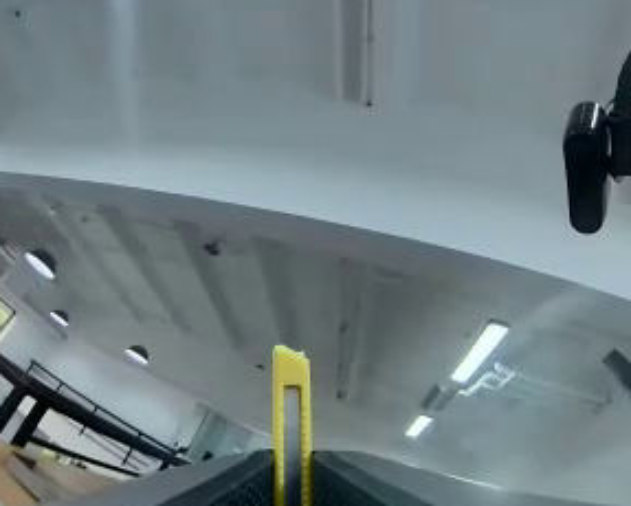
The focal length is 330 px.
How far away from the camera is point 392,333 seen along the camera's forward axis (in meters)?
4.355

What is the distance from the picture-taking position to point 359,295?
3.940 metres

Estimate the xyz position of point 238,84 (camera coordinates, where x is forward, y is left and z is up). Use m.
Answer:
(2.759, 0.650, 1.491)

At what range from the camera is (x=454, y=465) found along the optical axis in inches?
219.62

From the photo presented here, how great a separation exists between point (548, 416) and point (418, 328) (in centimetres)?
210.5

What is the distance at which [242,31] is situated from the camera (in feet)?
7.908

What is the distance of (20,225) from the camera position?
5.529 meters

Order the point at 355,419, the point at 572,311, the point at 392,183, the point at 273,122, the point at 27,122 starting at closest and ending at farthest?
the point at 572,311
the point at 392,183
the point at 273,122
the point at 27,122
the point at 355,419

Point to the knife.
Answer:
[291,469]

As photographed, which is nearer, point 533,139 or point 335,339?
point 533,139

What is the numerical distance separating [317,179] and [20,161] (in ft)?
9.517

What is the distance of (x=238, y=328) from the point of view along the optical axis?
6346mm

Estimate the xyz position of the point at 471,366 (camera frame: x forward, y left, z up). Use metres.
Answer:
(3.126, -1.602, -1.117)

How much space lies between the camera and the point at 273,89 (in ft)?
8.688

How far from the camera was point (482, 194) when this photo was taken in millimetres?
1605

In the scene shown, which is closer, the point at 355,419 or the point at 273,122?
the point at 273,122

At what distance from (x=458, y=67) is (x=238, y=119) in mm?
1540

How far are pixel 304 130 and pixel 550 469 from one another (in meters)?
4.514
